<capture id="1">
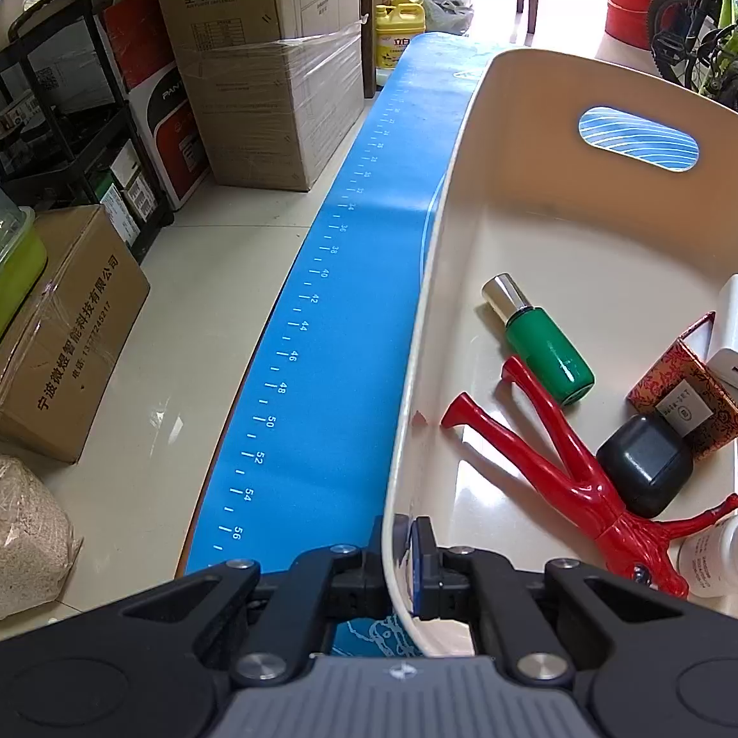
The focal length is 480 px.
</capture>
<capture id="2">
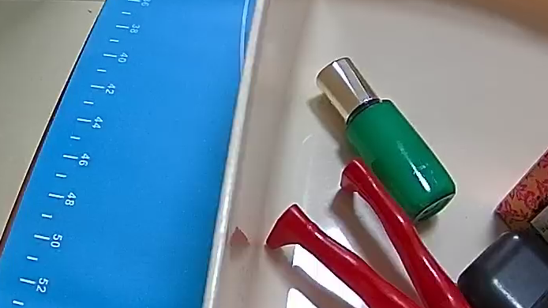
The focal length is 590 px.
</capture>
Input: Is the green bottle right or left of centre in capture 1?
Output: Right.
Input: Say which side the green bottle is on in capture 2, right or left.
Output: Right.
